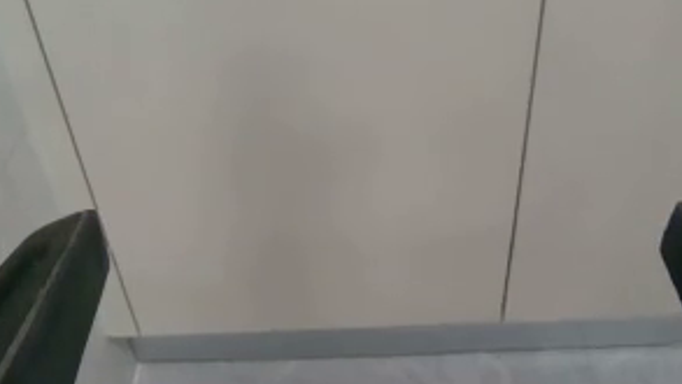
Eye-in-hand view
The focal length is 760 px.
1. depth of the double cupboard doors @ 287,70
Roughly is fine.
Looks like 62 centimetres.
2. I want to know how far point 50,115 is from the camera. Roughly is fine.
The camera is 63 centimetres from point 50,115.
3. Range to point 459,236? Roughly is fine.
74 centimetres.
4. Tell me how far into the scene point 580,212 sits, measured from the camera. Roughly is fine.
Its depth is about 73 centimetres.
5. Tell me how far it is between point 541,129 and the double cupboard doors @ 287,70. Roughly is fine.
Looks like 23 centimetres.
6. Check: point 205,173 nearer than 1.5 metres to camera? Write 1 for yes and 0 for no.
1
